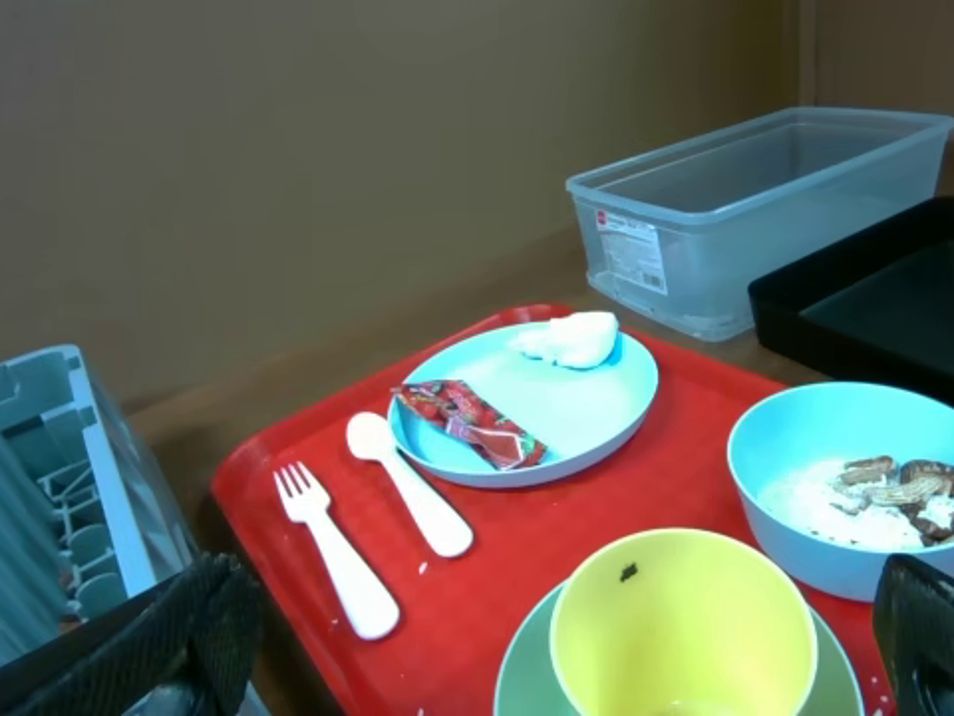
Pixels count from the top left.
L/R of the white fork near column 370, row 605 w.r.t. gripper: left
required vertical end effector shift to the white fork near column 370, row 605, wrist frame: down 17.4 centimeters
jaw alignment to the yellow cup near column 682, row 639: right 4.1 centimeters, down 11.7 centimeters
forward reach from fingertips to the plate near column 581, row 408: 30.9 centimeters
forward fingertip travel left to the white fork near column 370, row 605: 15.9 centimeters
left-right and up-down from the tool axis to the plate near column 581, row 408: right 0.9 centimeters, down 15.0 centimeters
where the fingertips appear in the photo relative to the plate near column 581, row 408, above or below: below
